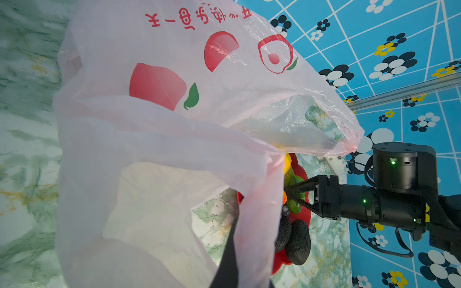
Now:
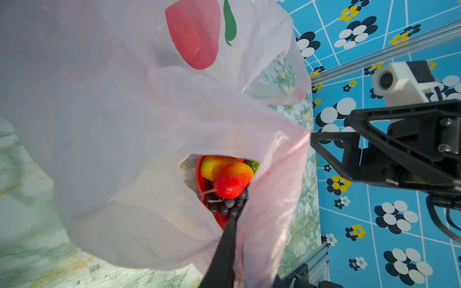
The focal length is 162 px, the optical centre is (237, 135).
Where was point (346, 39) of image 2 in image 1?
[381, 71]
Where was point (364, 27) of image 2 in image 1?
[402, 60]
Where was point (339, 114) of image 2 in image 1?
[374, 145]
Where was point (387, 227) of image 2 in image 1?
[435, 280]
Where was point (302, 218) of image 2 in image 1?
[330, 251]
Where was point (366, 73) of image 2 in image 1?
[405, 104]
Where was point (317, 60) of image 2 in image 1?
[350, 89]
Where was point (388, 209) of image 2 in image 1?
[436, 259]
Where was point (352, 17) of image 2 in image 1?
[388, 52]
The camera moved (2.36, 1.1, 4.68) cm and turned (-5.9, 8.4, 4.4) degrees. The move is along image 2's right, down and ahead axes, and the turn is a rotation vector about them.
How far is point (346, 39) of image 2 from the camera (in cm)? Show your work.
In image 1: (381, 71)
Lens distortion: small, but non-square pixels can throw off triangulation
Depth by eye: about 61.8 cm
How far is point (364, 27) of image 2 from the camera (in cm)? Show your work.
In image 1: (402, 60)
Lens distortion: small, but non-square pixels can throw off triangulation
Depth by eye: about 56.6 cm
